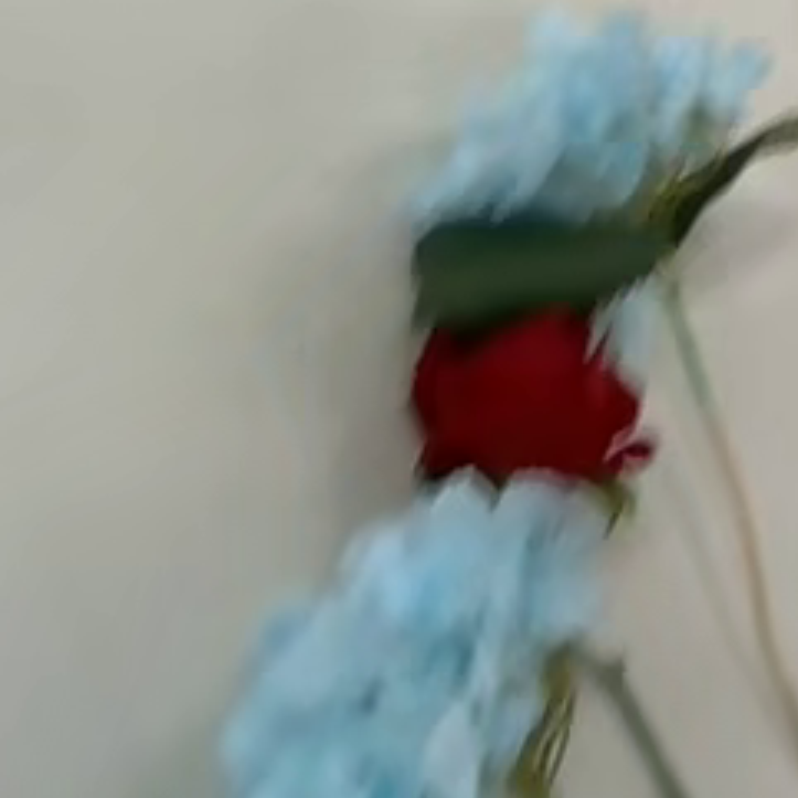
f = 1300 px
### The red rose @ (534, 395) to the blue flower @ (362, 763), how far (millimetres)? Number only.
134

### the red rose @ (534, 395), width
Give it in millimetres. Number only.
51

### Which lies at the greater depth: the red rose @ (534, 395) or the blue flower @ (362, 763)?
red rose

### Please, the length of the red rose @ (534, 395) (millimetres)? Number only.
78

